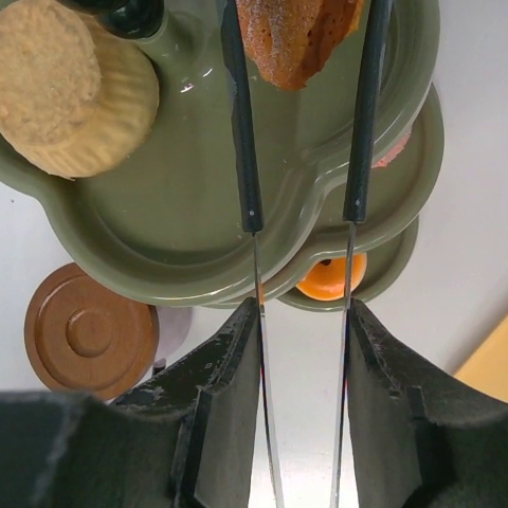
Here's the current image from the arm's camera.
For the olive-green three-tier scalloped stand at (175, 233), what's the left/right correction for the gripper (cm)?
Approximately 5.2 cm left.

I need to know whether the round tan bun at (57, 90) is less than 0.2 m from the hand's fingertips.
yes

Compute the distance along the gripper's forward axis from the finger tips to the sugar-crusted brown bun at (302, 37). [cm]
Estimated 5.2 cm.

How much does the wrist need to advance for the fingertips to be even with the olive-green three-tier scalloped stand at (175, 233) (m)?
Looks like 0.040 m.

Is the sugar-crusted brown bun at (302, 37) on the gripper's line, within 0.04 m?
no

